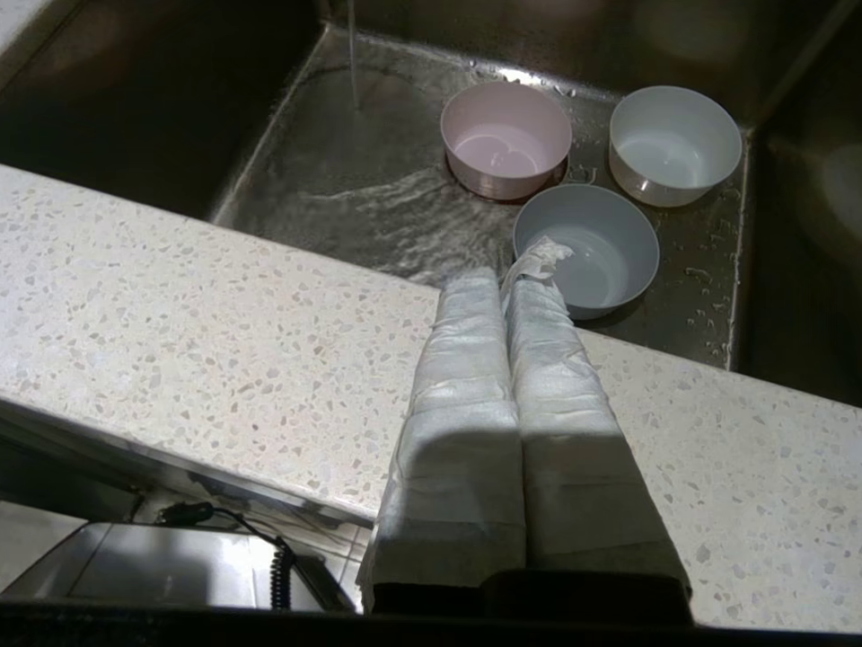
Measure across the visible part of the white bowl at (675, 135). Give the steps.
True size ≈ 11.6 cm
Edges: (675, 86), (675, 207)
Size in pixels = 207 − 86 = 121 px
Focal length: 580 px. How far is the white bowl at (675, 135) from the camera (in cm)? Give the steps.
Distance from the camera = focal length × true size / size in pixels = 580 × 11.6 / 121 = 55.6 cm
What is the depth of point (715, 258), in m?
0.520
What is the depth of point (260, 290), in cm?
24.7
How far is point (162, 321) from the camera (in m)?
0.239
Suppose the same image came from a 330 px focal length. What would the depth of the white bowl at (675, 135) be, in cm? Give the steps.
Distance from the camera = focal length × true size / size in pixels = 330 × 11.6 / 121 = 31.6 cm
